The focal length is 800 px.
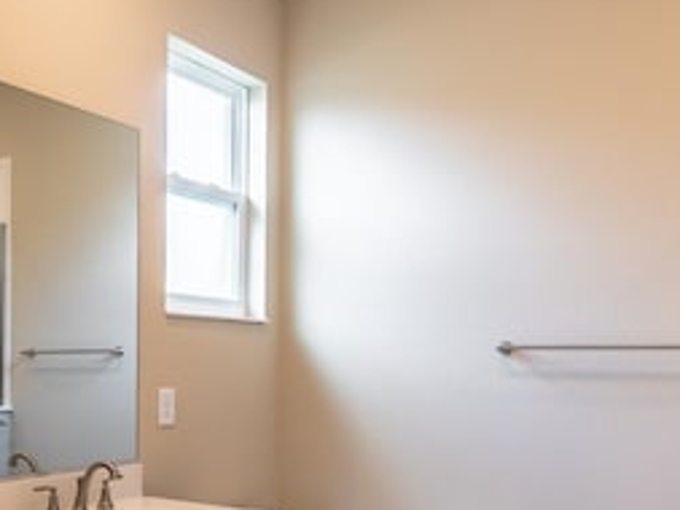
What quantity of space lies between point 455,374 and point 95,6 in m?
1.65

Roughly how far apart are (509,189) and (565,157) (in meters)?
0.19

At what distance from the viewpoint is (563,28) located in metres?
2.81

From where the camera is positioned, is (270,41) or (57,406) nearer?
(57,406)

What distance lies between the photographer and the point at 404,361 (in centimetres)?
290

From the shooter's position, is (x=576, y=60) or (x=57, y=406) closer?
(x=57, y=406)

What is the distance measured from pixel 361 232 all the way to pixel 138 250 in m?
0.91

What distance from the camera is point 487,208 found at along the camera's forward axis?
2.84 metres

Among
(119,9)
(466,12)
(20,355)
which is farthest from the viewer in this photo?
(466,12)

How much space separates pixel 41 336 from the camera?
83.7 inches

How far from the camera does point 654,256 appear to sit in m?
2.60

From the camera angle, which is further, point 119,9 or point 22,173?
point 119,9

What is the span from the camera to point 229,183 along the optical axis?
309cm

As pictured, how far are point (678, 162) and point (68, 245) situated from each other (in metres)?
1.79

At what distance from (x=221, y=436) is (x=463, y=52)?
1.55 m

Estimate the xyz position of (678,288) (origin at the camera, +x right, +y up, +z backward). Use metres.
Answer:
(0.95, -0.12, -2.56)

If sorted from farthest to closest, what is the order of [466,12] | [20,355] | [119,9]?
[466,12] > [119,9] > [20,355]

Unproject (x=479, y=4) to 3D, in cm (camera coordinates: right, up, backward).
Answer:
(43, 82, -295)

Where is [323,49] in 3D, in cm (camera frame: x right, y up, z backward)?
(-9, 76, -320)

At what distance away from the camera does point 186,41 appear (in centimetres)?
275

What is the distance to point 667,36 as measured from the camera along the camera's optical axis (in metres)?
2.67

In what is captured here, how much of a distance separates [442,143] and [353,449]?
1.13 meters

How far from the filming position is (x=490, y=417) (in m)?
2.74
